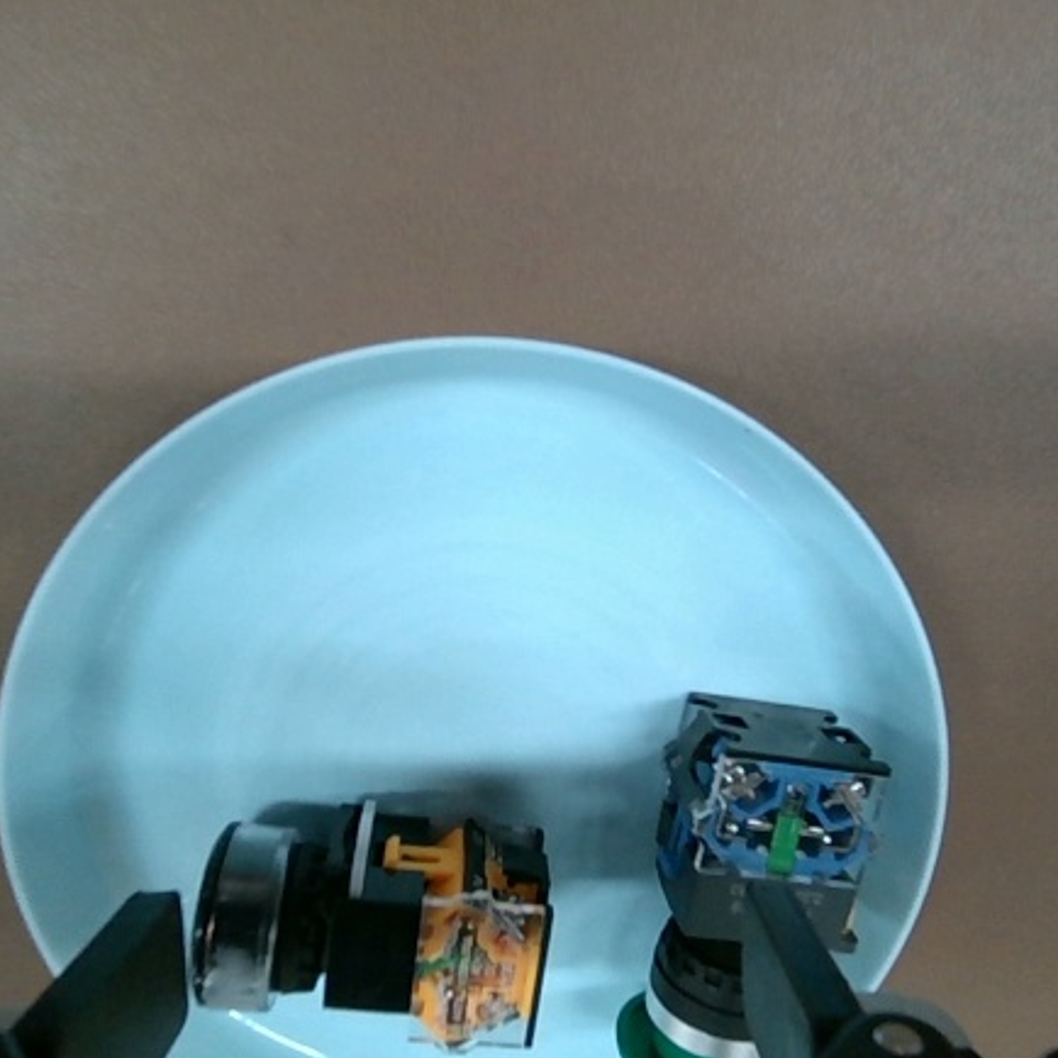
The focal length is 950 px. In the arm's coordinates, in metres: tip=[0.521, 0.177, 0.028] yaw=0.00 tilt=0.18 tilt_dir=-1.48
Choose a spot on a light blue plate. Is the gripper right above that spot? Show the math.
Light blue plate: at (452, 542)
Going straight down, the gripper lands at: (477, 787)
Gap right in the image ≈ -0.003 m
Gap up in the image ≈ 0.055 m
Image right, in the arm's axes = (cos(yaw), sin(yaw)) = (cos(0.00), sin(0.00)) = (1.000, 0.000)
Image up, in the arm's axes = (-sin(yaw), cos(yaw)) = (0.000, 1.000)
Move = gap right * image right + gap up * image up = -0.003 * (1.000, 0.000) + 0.055 * (0.000, 1.000) = (-0.003, 0.055) m
Target = tip + move = (0.521, 0.177) + (-0.003, 0.055) = (0.518, 0.232) m
Distance to move = sqrt((-0.003)^2 + 0.055^2) = 0.055 m
Lined up (within 0.02 m)? 0.055 >= 0.02, so no
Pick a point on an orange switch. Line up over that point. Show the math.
Orange switch: at (381, 932)
Going straight down, the gripper lands at: (477, 787)
Gap right in the image ≈ -0.018 m
Gap up in the image ≈ -0.012 m
Image right, in the arm's axes = (cos(yaw), sin(yaw)) = (cos(0.00), sin(0.00)) = (1.000, 0.000)
Image up, in the arm's axes = (-sin(yaw), cos(yaw)) = (0.000, 1.000)
Move = gap right * image right + gap up * image up = -0.018 * (1.000, 0.000) + (-0.012) * (0.000, 1.000) = (-0.018, -0.012) m
Target = tip + move = (0.521, 0.177) + (-0.018, -0.012) = (0.503, 0.165) m
Distance to move = sqrt((-0.018)^2 + (-0.012)^2) = 0.022 m
Lined up already (within 0.02 m)? 0.022 >= 0.02, so no
